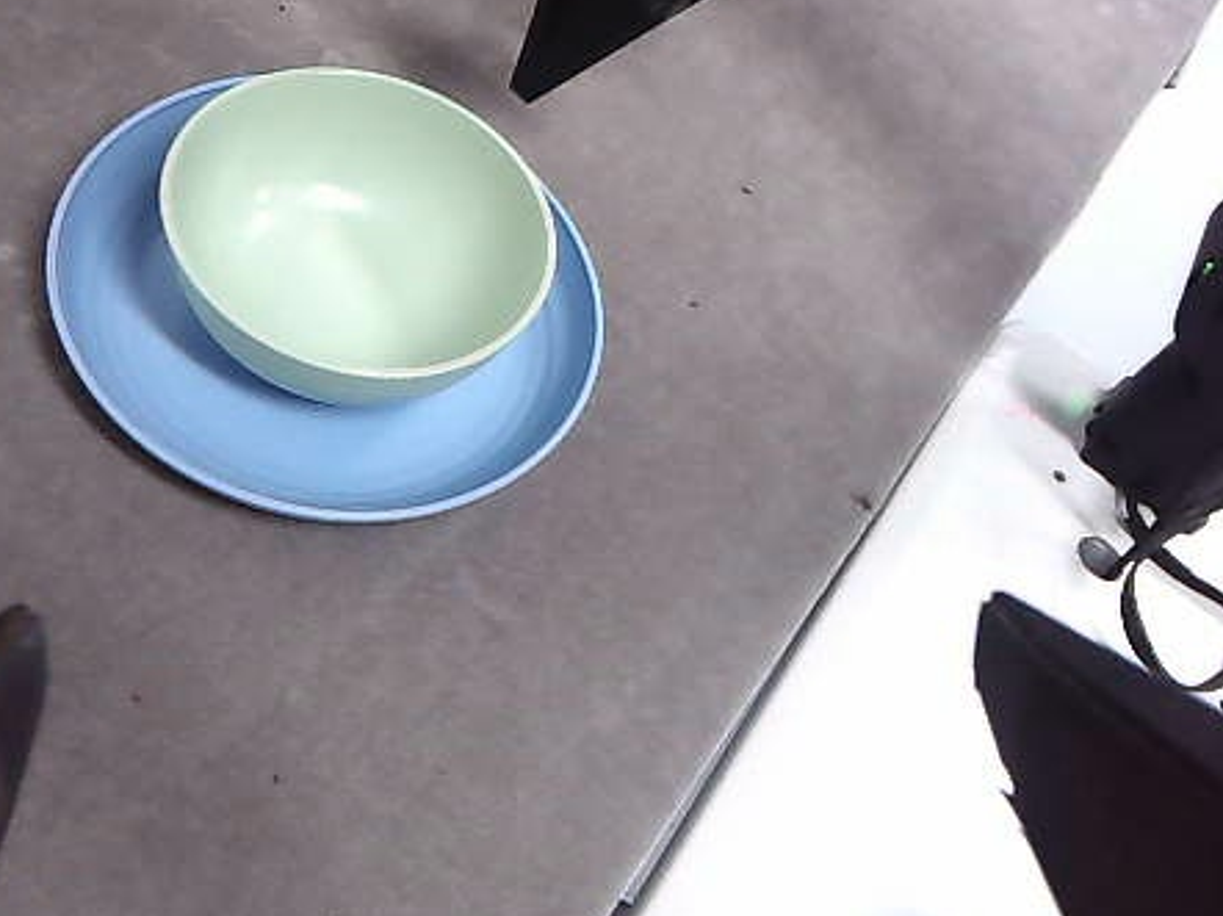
The span of the bowl seen at <363, 236> from edge to edge is 14 centimetres.
The depth of the bowl seen at <363, 236> is 49 centimetres.
